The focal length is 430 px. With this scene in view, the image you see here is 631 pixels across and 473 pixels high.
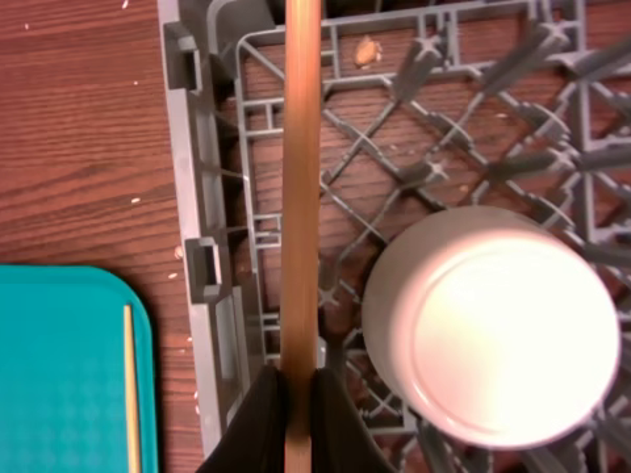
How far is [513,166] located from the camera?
0.725 ft

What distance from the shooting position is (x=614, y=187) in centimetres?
25.7

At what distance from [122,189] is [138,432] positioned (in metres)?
0.17

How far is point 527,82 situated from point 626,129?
0.204 feet

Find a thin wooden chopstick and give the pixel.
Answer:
(300, 184)

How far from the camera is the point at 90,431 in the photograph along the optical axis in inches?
11.81

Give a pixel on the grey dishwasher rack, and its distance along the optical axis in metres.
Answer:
[208, 197], 0.206 metres

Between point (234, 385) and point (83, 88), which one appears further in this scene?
point (83, 88)

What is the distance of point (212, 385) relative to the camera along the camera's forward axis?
191mm

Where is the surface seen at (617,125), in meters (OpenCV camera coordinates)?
(0.180, -0.066, 0.261)

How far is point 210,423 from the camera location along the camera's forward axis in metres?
0.19

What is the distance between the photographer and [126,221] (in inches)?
11.52

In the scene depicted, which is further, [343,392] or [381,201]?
[381,201]

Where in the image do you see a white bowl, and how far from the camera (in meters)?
(490,327), 0.187 meters

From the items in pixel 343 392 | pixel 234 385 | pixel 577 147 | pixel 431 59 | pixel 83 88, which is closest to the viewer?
pixel 343 392

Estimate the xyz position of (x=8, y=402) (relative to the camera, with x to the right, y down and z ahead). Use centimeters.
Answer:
(-22.7, 12.3, 30.3)

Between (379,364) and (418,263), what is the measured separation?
2.43 inches

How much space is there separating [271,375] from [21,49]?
0.33m

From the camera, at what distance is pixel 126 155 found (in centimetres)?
29.0

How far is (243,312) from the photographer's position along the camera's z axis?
0.776 ft
